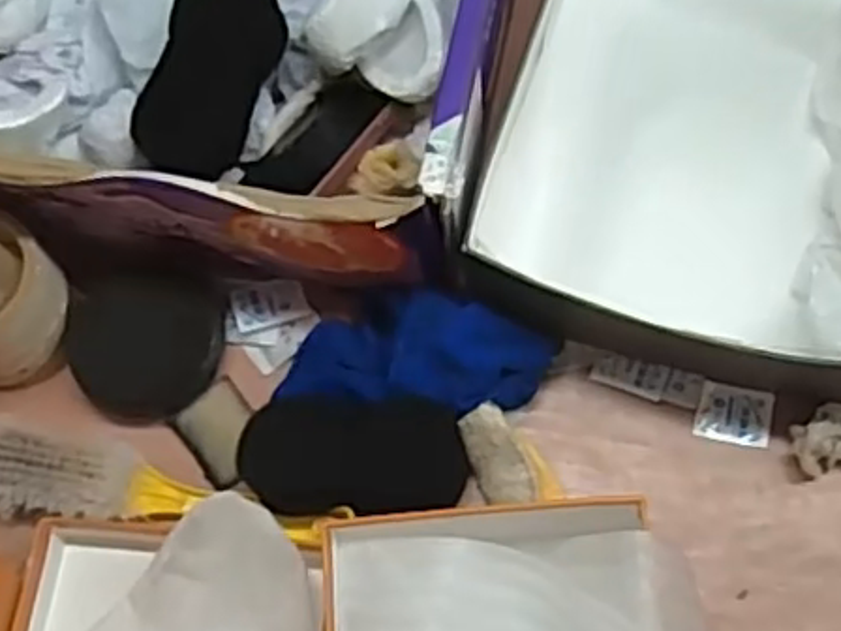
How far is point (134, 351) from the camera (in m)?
0.66
